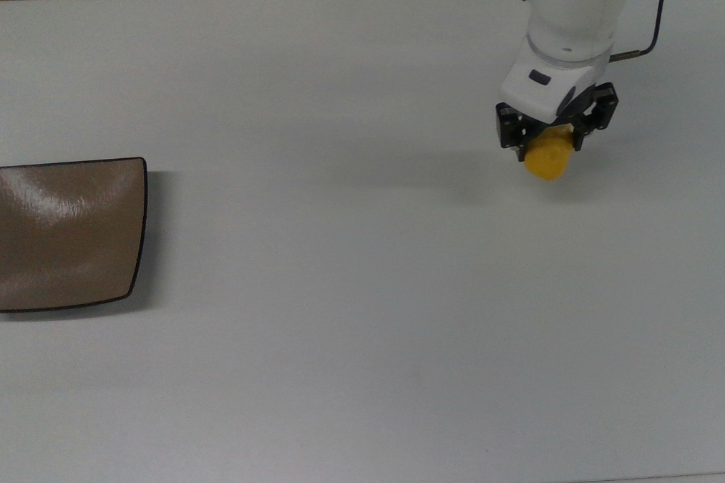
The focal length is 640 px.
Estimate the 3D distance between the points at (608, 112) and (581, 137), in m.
0.053
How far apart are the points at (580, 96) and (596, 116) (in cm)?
11.6
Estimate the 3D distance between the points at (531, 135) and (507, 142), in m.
0.031
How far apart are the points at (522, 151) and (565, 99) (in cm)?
18.5
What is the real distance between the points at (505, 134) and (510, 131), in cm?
0.8
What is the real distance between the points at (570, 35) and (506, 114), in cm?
16.0
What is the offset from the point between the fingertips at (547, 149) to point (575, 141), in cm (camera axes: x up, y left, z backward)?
0.9, -3.4, 1.1
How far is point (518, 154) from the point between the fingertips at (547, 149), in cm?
4.4
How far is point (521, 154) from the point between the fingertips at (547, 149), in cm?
4.5
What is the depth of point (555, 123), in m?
0.763
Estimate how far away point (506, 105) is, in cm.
74.4
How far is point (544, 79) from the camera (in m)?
0.625
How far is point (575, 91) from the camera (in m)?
0.636
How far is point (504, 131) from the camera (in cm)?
75.5
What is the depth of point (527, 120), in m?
0.773
